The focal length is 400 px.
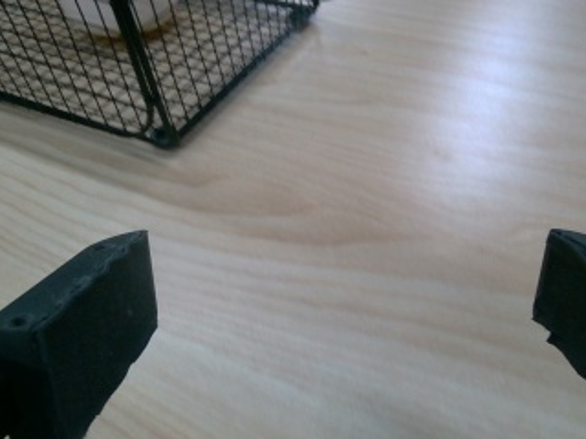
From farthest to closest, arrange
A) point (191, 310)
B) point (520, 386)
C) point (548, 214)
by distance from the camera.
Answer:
point (548, 214) > point (191, 310) > point (520, 386)

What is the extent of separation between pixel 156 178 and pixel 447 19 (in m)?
0.28

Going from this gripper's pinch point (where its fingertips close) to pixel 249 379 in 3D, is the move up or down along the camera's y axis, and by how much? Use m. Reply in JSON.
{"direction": "down", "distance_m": 0.052}

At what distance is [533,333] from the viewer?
15.2 cm

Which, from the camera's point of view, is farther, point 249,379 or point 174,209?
point 174,209

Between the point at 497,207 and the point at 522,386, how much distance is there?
0.09 metres

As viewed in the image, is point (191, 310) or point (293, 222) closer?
point (191, 310)

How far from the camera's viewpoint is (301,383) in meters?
0.14

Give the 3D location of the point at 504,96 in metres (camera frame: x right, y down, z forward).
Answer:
(0.140, -0.082, 0.255)

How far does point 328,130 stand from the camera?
238 mm

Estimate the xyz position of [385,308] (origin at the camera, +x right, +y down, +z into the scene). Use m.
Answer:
(0.038, 0.037, 0.162)

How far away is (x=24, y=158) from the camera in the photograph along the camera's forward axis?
233 mm

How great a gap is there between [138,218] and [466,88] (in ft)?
0.73

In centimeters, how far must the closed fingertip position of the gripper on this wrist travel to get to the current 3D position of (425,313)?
7.0

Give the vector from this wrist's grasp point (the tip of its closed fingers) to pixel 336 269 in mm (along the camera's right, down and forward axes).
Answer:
(5, 16, 63)

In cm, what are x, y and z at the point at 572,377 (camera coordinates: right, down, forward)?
(10.3, 5.8, 14.1)

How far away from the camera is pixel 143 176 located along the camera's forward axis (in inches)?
8.61

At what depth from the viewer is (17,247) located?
7.52 inches

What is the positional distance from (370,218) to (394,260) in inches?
1.03

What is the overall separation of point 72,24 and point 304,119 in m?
0.23

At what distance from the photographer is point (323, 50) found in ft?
0.99

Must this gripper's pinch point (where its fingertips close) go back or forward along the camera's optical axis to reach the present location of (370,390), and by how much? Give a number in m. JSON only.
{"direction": "forward", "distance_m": 0.030}

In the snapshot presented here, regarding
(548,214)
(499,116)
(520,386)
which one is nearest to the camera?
(520,386)

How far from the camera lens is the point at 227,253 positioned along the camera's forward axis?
7.22 inches

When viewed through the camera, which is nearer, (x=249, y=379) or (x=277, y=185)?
(x=249, y=379)

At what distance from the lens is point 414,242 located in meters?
0.18
